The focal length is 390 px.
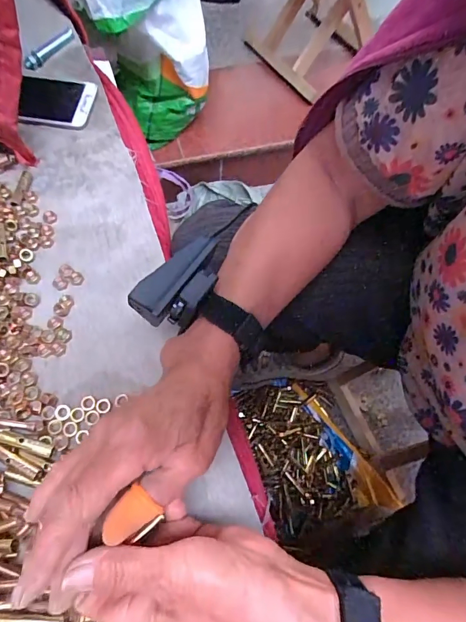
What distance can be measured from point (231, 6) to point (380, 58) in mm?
1125

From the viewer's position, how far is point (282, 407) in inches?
29.02

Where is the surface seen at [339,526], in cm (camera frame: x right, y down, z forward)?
(17.6, 36.7, 65.6)

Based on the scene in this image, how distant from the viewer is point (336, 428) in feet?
2.41

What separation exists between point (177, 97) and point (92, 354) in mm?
644

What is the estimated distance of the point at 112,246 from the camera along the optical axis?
1.234ft

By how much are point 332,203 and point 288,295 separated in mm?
82

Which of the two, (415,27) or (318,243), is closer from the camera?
(415,27)

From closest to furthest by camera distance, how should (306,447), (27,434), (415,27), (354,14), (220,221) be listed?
(415,27)
(27,434)
(220,221)
(306,447)
(354,14)

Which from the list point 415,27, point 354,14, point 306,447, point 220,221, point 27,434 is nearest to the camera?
point 415,27

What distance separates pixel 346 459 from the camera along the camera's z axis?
705 mm

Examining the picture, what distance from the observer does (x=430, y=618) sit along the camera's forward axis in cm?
22.1

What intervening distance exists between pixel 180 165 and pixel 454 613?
0.83 metres

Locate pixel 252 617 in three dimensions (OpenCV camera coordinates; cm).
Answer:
(0.8, 15.1, 18.6)

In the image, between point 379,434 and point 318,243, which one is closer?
point 318,243

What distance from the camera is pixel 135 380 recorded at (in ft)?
1.07

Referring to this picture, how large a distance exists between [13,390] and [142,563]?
18.9 cm

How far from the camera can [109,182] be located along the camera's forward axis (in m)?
0.41

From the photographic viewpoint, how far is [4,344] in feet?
1.06

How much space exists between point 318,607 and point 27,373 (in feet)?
0.89

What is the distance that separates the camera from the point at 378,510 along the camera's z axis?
26.56 inches

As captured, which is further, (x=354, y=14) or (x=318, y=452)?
(x=354, y=14)

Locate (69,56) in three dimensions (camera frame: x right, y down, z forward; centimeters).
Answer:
(-20.8, -31.6, 48.3)
